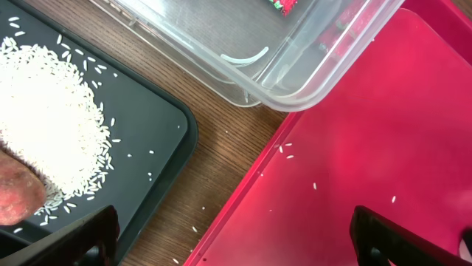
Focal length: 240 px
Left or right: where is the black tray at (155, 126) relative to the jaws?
left
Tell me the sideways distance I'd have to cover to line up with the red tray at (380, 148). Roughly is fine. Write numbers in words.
thirteen centimetres to the right
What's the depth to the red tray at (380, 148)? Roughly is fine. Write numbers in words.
twenty-two centimetres
